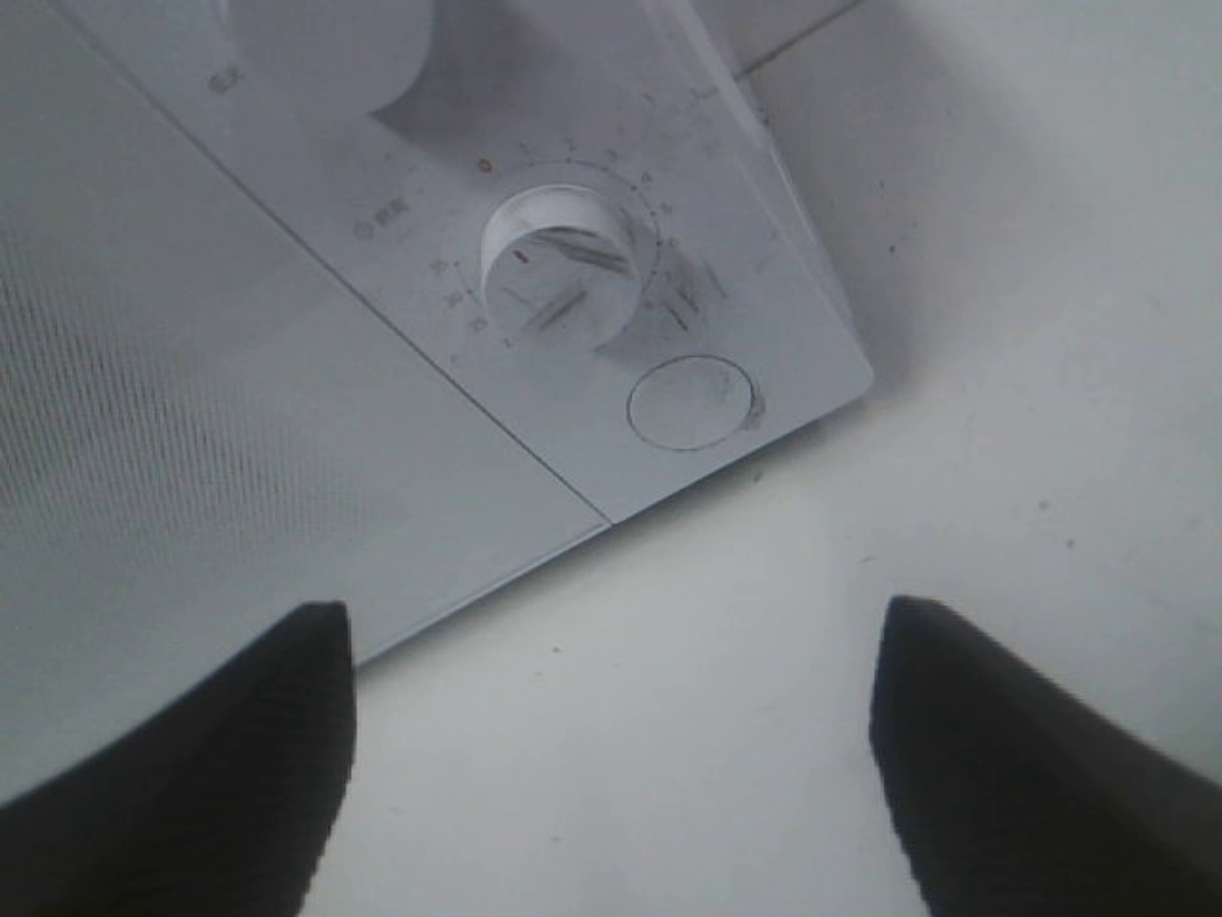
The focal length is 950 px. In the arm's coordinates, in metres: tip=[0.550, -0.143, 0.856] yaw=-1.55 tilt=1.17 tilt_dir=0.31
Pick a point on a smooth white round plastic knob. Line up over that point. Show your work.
Smooth white round plastic knob: at (558, 256)
Spot straight below the gripper: (935, 898)
Offset right in the picture: about -0.022 m
Offset up in the picture: about 0.110 m
Picture right, in the arm's axes = (cos(yaw), sin(yaw)) = (cos(-1.55), sin(-1.55)) = (0.021, -1.000)
Picture up, in the arm's axes = (-sin(yaw), cos(yaw)) = (1.000, 0.021)
Move = offset right * picture right + offset up * picture up = -0.022 * (0.021, -1.000) + 0.110 * (1.000, 0.021) = (0.110, 0.024) m
New position = tip + move = (0.550, -0.143) + (0.110, 0.024) = (0.660, -0.119) m
Distance to move = sqrt(0.110^2 + 0.024^2) = 0.113 m
Lined up to begin with (within 0.02 m)? 0.113 >= 0.02, so no
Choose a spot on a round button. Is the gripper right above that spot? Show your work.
Round button: at (690, 402)
Spot straight below the gripper: (935, 898)
Offset right in the picture: about -0.026 m
Offset up in the picture: about 0.123 m
Picture right, in the arm's axes = (cos(yaw), sin(yaw)) = (cos(-1.55), sin(-1.55)) = (0.021, -1.000)
Picture up, in the arm's axes = (-sin(yaw), cos(yaw)) = (1.000, 0.021)
Move = offset right * picture right + offset up * picture up = -0.026 * (0.021, -1.000) + 0.123 * (1.000, 0.021) = (0.122, 0.029) m
New position = tip + move = (0.550, -0.143) + (0.122, 0.029) = (0.672, -0.114) m
Distance to move = sqrt(0.122^2 + 0.029^2) = 0.125 m
Lined up (within 0.02 m)? 0.125 >= 0.02, so no
